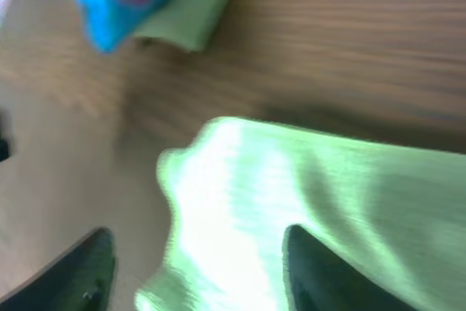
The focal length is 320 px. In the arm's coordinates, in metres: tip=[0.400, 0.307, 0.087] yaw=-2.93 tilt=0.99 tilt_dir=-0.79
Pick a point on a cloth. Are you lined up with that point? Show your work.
Cloth: pixel (113, 18)
Spot straight below the gripper: (279, 250)
Offset right in the picture ~ -0.120 m
Offset up in the picture ~ 0.175 m
Picture right, in the arm's axes = (cos(yaw), sin(yaw)) = (cos(-2.93), sin(-2.93)) = (-0.978, -0.210)
Picture up, in the arm's axes = (-sin(yaw), cos(yaw)) = (0.210, -0.978)
Move = offset right * picture right + offset up * picture up = -0.120 * (-0.978, -0.210) + 0.175 * (0.210, -0.978) = (0.154, -0.146) m
Target = tip + move = (0.400, 0.307) + (0.154, -0.146) = (0.554, 0.161) m
Distance to move = sqrt(0.154**2 + (-0.146)**2) = 0.212 m
Lined up (within 0.02 m)? 0.212 >= 0.02, so no
